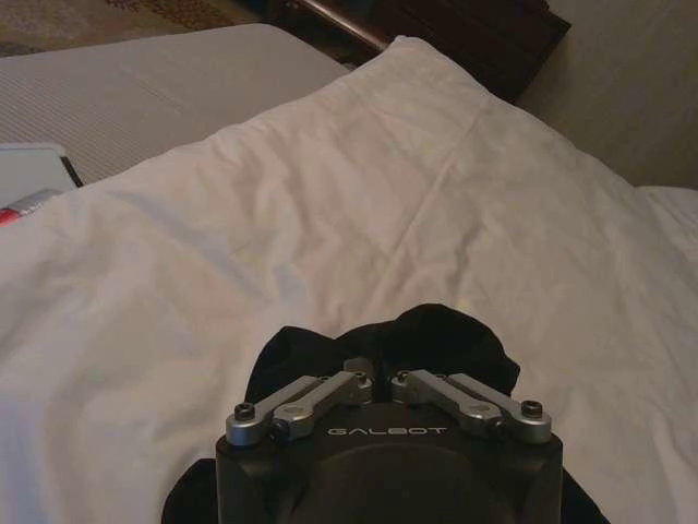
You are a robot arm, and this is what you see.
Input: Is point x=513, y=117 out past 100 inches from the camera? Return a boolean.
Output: False
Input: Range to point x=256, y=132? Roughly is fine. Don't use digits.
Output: Twenty-four inches.
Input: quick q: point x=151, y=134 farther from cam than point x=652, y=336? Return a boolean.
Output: True
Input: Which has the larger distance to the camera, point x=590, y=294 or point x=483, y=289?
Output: Point x=590, y=294.
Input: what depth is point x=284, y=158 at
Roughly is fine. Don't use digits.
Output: Twenty-three inches.
